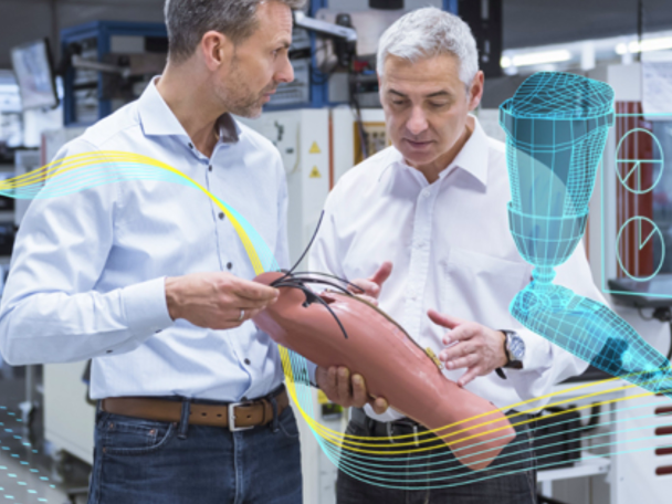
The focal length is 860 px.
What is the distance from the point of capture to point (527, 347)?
155 centimetres

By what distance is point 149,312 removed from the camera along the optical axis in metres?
1.38

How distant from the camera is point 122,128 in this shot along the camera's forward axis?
1.59 metres

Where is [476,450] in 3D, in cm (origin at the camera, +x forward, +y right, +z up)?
(142, 23, -33)

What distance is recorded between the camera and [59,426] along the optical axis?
5.25 meters

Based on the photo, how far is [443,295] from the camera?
1676mm

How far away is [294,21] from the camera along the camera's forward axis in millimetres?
3053

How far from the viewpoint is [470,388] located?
1.67 m

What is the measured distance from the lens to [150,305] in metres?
1.38

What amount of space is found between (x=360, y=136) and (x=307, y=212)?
1.13ft

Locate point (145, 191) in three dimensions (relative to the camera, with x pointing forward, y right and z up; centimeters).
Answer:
(155, -34, 11)

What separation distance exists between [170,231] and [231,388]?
32 cm

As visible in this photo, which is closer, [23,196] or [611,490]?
[23,196]

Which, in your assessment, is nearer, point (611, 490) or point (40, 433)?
point (611, 490)

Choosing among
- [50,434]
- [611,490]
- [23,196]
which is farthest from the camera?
[50,434]

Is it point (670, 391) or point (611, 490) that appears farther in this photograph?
point (611, 490)

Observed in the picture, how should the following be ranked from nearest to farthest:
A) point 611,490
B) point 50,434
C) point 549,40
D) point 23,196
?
point 23,196, point 611,490, point 50,434, point 549,40

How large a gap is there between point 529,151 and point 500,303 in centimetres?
30

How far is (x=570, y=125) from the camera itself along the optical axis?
1554 millimetres

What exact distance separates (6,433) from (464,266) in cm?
573

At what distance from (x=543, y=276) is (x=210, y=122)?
695mm

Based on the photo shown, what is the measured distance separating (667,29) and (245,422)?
22.0ft

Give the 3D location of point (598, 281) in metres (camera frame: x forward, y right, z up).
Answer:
(2.90, 0.90, -0.10)
